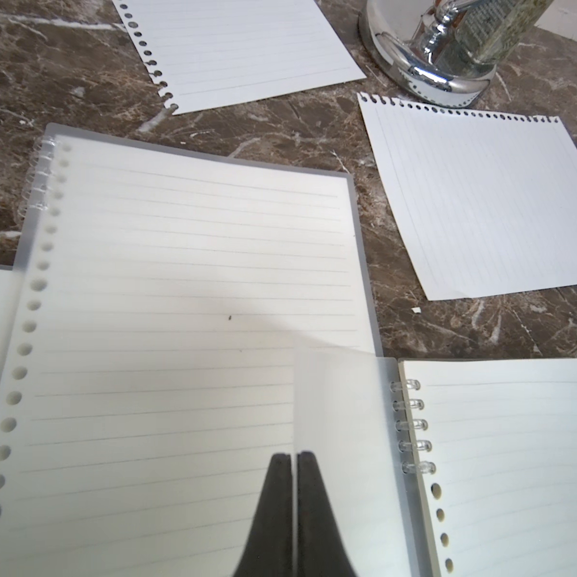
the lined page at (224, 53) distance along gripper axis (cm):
24.0
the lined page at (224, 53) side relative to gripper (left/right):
left
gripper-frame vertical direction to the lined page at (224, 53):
up
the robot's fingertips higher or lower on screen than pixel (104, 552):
higher
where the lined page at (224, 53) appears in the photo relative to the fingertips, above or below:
above
